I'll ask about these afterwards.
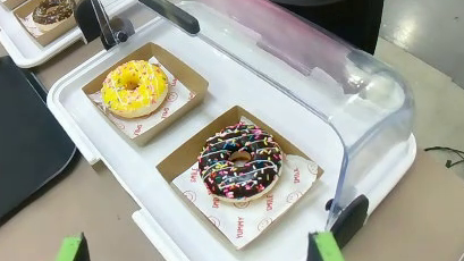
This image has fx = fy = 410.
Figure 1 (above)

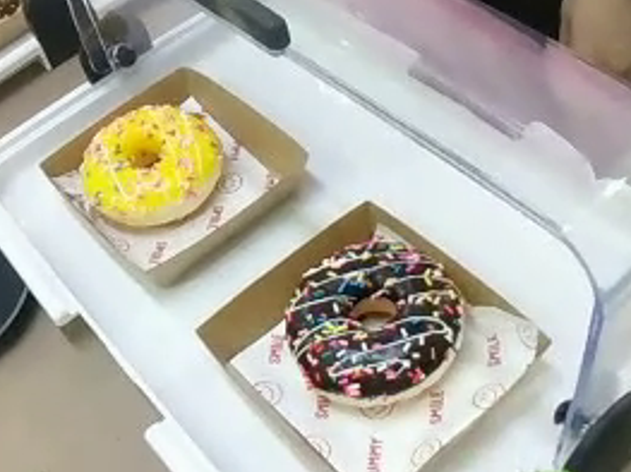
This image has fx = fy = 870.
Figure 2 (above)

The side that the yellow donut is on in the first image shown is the left.
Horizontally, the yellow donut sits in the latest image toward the left.
